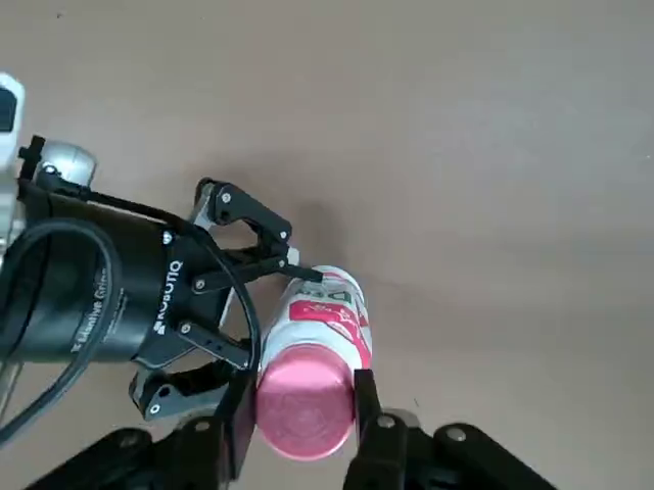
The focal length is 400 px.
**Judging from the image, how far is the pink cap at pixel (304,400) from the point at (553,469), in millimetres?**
The point at (553,469) lies at a distance from the pink cap at pixel (304,400) of about 337 millimetres.

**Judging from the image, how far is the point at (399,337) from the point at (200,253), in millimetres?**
The point at (200,253) lies at a distance from the point at (399,337) of about 204 millimetres.

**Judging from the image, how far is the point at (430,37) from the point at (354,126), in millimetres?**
The point at (354,126) lies at a distance from the point at (430,37) of about 95 millimetres.

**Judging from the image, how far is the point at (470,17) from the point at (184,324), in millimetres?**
The point at (184,324) lies at a distance from the point at (470,17) of about 319 millimetres.

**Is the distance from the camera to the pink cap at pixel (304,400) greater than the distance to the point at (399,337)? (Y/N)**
N.

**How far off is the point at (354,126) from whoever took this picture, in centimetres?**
Relative to the camera, the point at (354,126) sits at a depth of 33.1 centimetres.

